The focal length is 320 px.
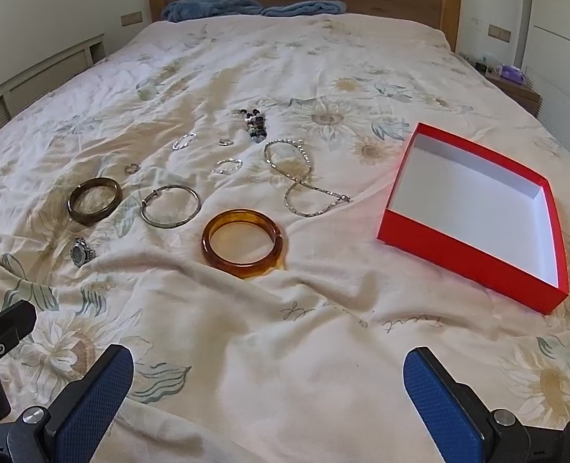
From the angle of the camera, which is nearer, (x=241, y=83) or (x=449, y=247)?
(x=449, y=247)

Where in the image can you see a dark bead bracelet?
(253, 121)

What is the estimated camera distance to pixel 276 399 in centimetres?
18.5

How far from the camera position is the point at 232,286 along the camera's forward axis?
0.255 m

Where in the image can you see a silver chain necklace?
(303,185)

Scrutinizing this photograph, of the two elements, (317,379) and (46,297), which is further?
(46,297)

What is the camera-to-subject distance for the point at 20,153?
0.489 meters

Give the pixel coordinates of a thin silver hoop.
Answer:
[171,206]

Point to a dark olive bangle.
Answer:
(94, 201)

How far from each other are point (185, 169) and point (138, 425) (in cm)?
31.3

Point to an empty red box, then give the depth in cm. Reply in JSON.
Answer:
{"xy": [476, 214], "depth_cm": 32.7}

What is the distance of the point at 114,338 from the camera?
20.3 centimetres

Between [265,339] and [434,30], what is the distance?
5.472 ft

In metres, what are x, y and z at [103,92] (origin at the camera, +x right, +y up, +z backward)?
(-0.498, 0.399, -0.725)

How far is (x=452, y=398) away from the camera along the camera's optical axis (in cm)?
7.2

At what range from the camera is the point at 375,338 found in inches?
8.68

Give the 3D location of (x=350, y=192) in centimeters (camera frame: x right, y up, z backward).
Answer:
(7.3, 4.4, -35.1)

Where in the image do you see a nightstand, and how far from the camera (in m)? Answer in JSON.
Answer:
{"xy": [512, 85], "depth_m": 1.316}

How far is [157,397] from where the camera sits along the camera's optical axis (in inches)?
6.78

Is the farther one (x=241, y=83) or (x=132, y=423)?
(x=241, y=83)

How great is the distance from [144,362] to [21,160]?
0.557m

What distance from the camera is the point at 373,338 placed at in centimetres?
22.1

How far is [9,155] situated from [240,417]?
2.357 ft
